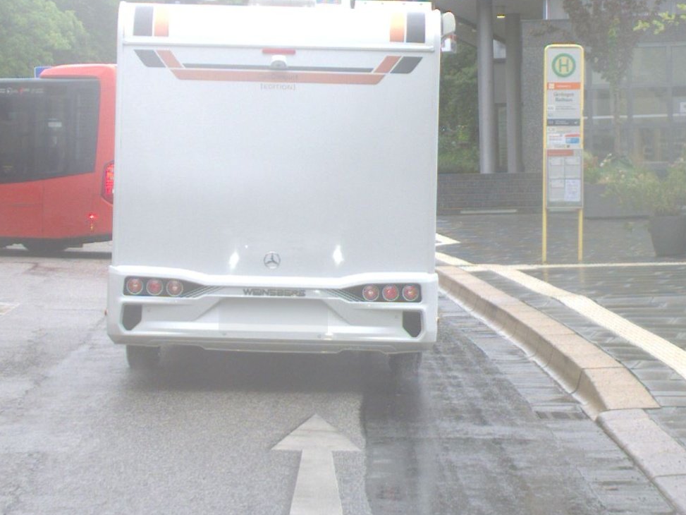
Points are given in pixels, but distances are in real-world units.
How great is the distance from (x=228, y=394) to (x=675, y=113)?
4523cm

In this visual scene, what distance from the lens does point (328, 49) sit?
52.8 feet

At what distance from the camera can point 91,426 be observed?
1423 cm

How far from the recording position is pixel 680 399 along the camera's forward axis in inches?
606

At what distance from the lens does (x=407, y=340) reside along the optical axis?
1610 cm

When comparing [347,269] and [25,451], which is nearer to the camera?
[25,451]

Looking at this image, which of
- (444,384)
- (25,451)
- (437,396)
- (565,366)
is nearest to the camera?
(25,451)

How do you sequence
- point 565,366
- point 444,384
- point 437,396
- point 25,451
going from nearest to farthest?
point 25,451 → point 437,396 → point 444,384 → point 565,366

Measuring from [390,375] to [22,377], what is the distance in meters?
3.66

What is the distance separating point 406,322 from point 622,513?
17.2 feet

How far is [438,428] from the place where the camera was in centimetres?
1609

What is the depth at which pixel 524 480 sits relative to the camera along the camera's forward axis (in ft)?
39.6

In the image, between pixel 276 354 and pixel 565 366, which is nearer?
pixel 276 354

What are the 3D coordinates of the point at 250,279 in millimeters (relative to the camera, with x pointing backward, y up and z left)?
(-16108, -148, 616)

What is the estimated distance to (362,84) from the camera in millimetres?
16089

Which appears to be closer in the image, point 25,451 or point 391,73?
point 25,451

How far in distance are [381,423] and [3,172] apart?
24007 millimetres

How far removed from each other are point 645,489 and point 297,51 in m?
5.27

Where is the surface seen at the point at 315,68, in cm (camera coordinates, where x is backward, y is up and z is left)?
(-1611, 125, 18)

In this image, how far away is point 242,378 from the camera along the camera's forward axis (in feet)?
52.9

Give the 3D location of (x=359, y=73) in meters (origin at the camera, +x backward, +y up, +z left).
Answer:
(-16.09, 1.22, -0.11)

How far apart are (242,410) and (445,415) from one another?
135 centimetres

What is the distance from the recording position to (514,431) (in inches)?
563
